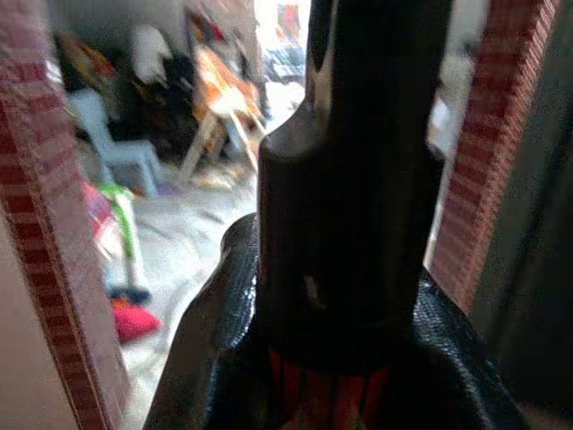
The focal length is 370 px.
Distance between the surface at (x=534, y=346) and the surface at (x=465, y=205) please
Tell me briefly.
Roughly 42.2 centimeters.
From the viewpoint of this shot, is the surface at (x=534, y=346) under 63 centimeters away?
No.
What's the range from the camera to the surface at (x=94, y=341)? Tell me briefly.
Roughly 81.1 centimeters.
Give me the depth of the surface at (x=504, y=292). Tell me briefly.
Roughly 93.6 centimeters from the viewpoint.
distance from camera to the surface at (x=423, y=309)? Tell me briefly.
Somewhere near 6.4 centimeters.
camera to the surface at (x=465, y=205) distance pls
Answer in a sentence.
It's 90.5 centimeters away.
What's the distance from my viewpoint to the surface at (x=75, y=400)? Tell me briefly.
Close to 82.4 centimeters.
